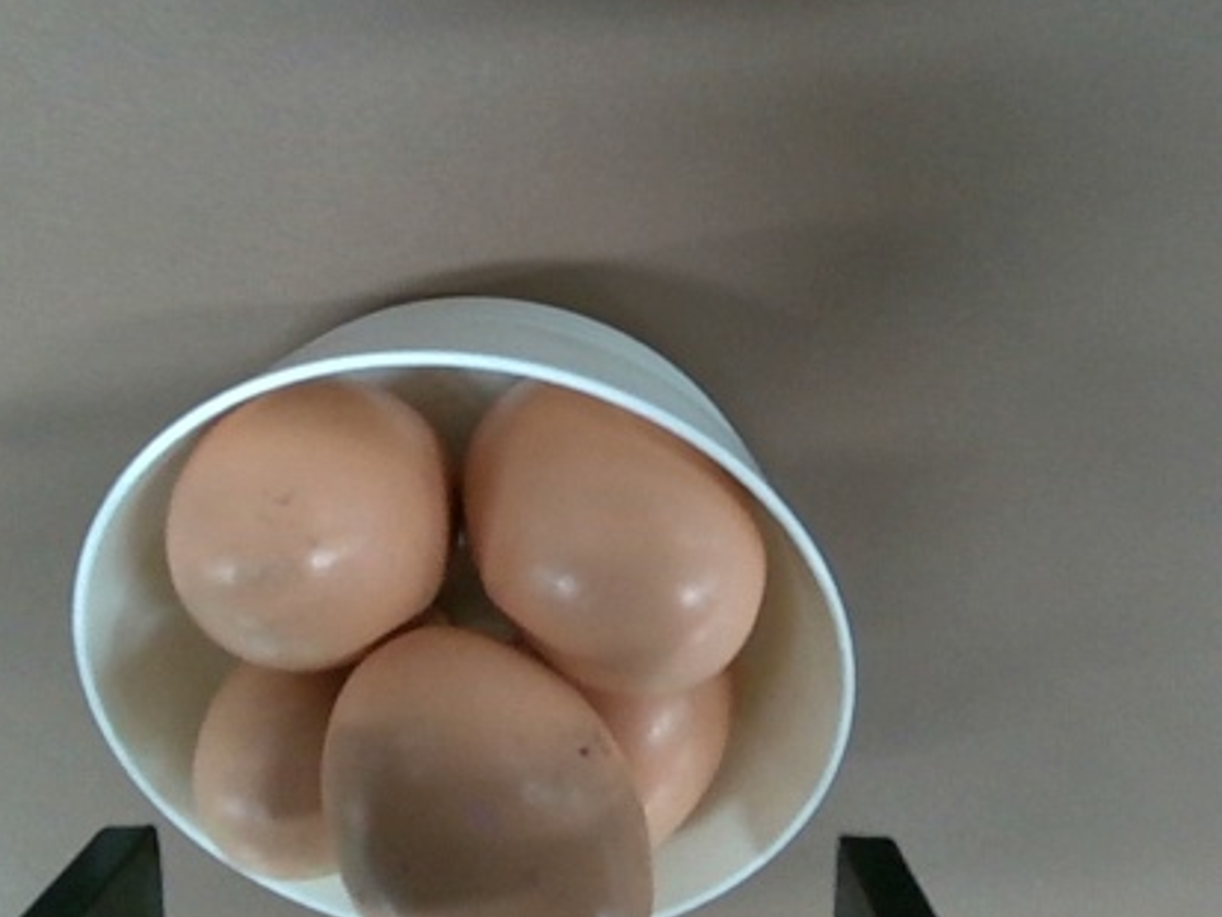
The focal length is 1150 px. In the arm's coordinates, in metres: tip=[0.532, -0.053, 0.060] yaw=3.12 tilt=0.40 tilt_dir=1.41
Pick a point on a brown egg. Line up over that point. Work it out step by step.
Brown egg: pixel (619, 554)
Spot straight below the gripper: (508, 859)
Offset right in the image ≈ 0.016 m
Offset up in the image ≈ 0.041 m
Image right, in the arm's axes = (cos(yaw), sin(yaw)) = (cos(3.12), sin(3.12)) = (-1.000, 0.022)
Image up, in the arm's axes = (-sin(yaw), cos(yaw)) = (-0.022, -1.000)
Move = offset right × image right + offset up × image up = 0.016 × (-1.000, 0.022) + 0.041 × (-0.022, -1.000) = (-0.017, -0.041) m
Target = tip + move = (0.532, -0.053) + (-0.017, -0.041) = (0.515, -0.094) m
Distance to move = √((-0.017)² + (-0.041)²) = 0.044 m
Lined up already (within 0.02 m)? 0.044 ≥ 0.02, so no
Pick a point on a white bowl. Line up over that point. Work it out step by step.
White bowl: pixel (448, 356)
Spot straight below the gripper: (508, 859)
Offset right in the image ≈ -0.007 m
Offset up in the image ≈ 0.070 m
Image right, in the arm's axes = (cos(yaw), sin(yaw)) = (cos(3.12), sin(3.12)) = (-1.000, 0.022)
Image up, in the arm's axes = (-sin(yaw), cos(yaw)) = (-0.022, -1.000)
Move = offset right × image right + offset up × image up = -0.007 × (-1.000, 0.022) + 0.070 × (-0.022, -1.000) = (0.005, -0.070) m
Target = tip + move = (0.532, -0.053) + (0.005, -0.070) = (0.537, -0.123) m
Distance to move = √(0.005² + (-0.070)²) = 0.070 m
Lined up already (within 0.02 m)? 0.070 ≥ 0.02, so no
